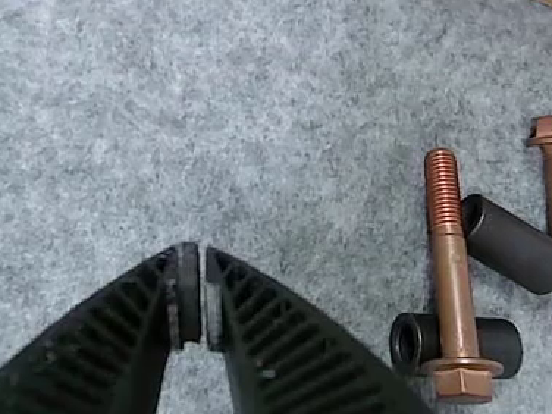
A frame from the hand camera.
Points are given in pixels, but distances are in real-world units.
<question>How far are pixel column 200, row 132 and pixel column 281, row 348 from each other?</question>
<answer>9.9cm</answer>
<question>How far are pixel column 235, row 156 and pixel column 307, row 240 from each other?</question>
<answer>3.2cm</answer>
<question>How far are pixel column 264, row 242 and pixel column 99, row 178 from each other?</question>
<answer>5.0cm</answer>
